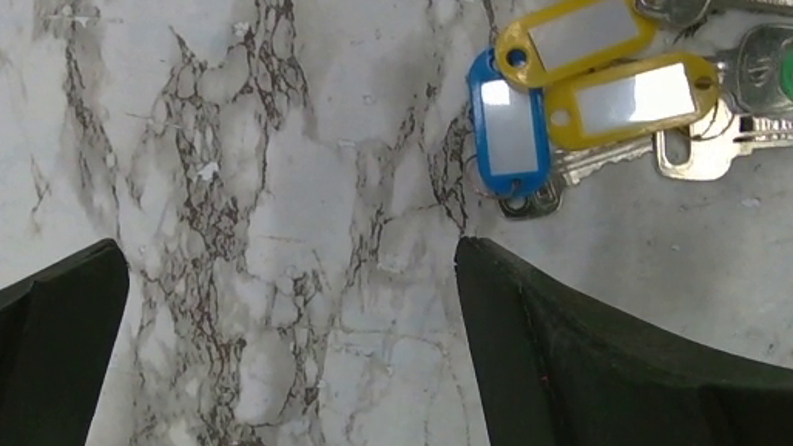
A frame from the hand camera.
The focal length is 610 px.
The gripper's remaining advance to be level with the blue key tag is 56 millimetres.
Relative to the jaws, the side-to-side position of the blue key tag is 67 millimetres to the right.
